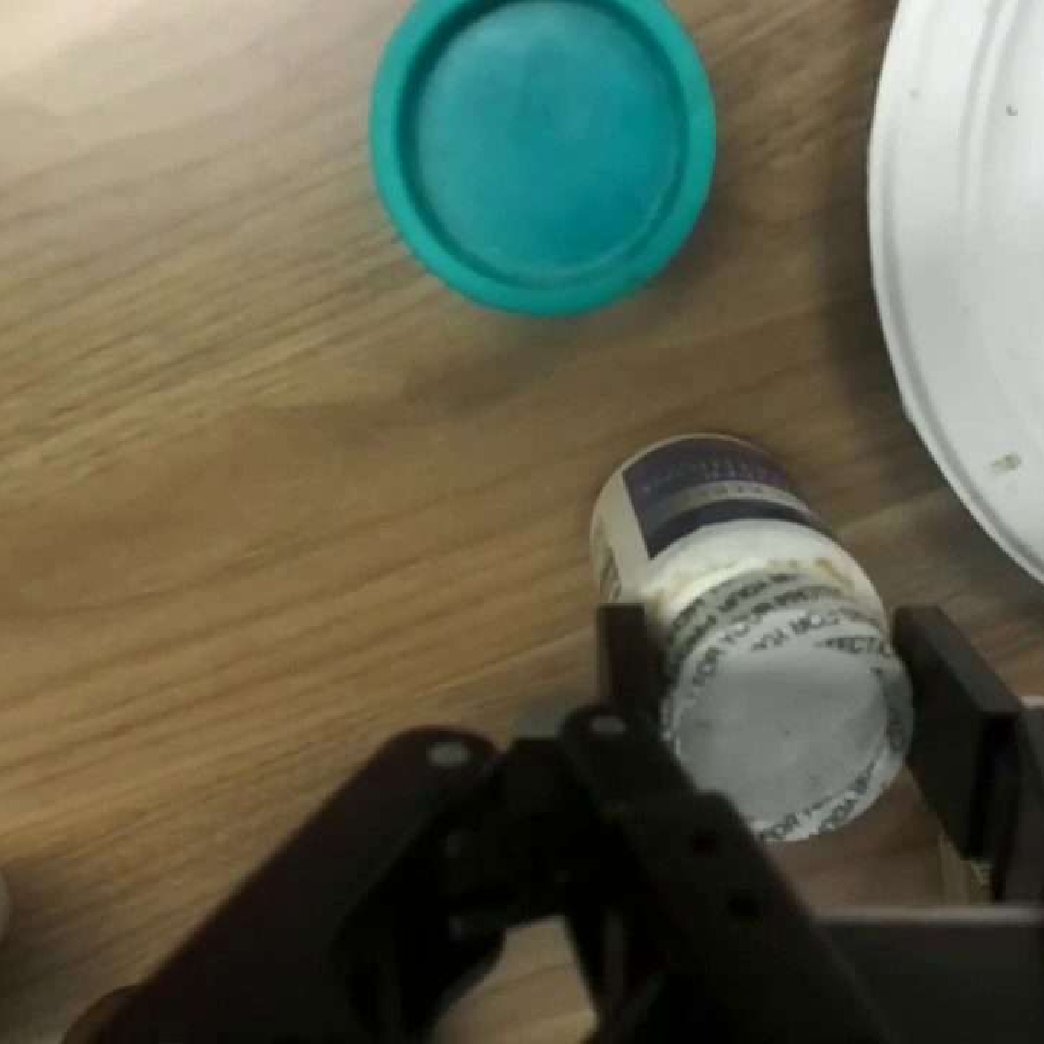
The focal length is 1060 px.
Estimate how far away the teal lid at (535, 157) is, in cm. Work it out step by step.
Real span ≈ 5.0 cm
Opposite edges: (373, 157), (714, 157)
Span in pixels = 714 - 373 = 341 px
Distance from the camera = focal length * real span / span in pixels = 1060 * 5.0 / 341 = 15.5 cm
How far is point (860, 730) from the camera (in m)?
0.16
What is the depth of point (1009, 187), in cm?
20.6
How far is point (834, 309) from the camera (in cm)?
21.9
